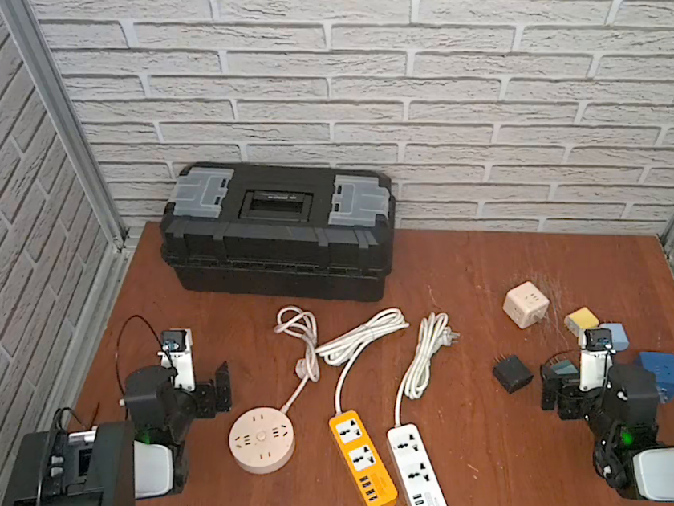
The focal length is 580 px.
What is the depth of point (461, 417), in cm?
96.9
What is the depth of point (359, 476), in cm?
87.5
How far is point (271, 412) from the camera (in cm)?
94.3
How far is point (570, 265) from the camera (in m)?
1.197
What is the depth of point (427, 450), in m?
0.908
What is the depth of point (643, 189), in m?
1.184
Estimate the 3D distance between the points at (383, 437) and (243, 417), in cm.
22.8
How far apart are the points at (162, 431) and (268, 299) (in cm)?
41.9
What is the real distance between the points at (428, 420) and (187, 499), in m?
0.399
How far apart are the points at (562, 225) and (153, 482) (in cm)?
96.3
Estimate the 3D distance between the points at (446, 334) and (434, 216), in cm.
30.7
